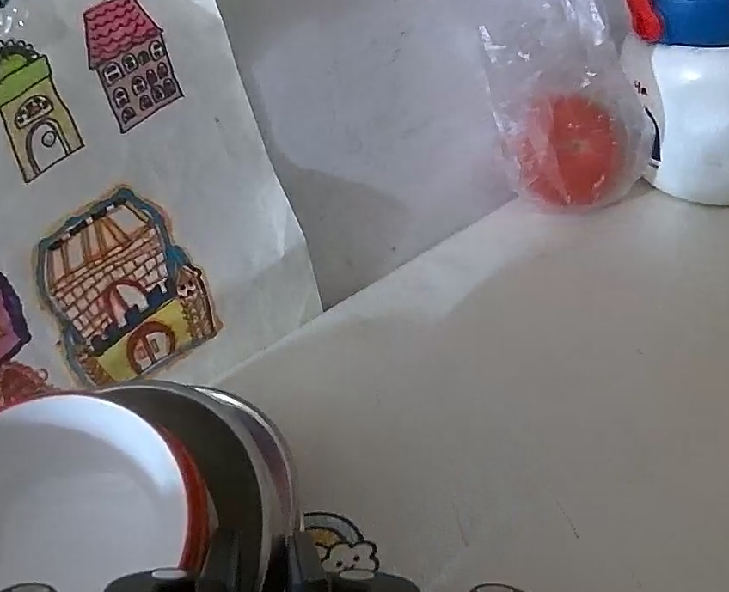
Question: Can you tell how far point column 292, row 432 is from the camera? No need to be exact. Answer in a sentence.
Answer: The z-distance from the camera to point column 292, row 432 is 29cm.

Question: Quick one: depth of point column 467, row 296? No need to be exact. Answer in a sentence.
Answer: From where the picture was taken, point column 467, row 296 is about 34cm away.

Question: How much larger is the depth of point column 188, row 379 than that of point column 633, row 436? No need to be exact. Answer in a sentence.
Answer: In this image, point column 188, row 379 is behind point column 633, row 436 by roughly 9cm.

Question: How far is point column 162, row 120 from where the picture was taken? No need to be exact. Answer in a sentence.
Answer: As far as I can tell, point column 162, row 120 is 29cm from the camera.

Question: What is the distance between the camera and point column 466, row 546? No need to be exact. Answer in a sentence.
Answer: Looking through the camera, point column 466, row 546 is about 22cm away.

Question: Depth to point column 202, row 277, please. No need to be exact. Answer in a sentence.
Answer: In this image, the depth of point column 202, row 277 is roughly 32cm.

Question: Kindly provide the distance between point column 292, row 432 and point column 633, row 436. No need to be exact. Answer in a sentence.
Answer: Between point column 292, row 432 and point column 633, row 436, the distance is 15cm.

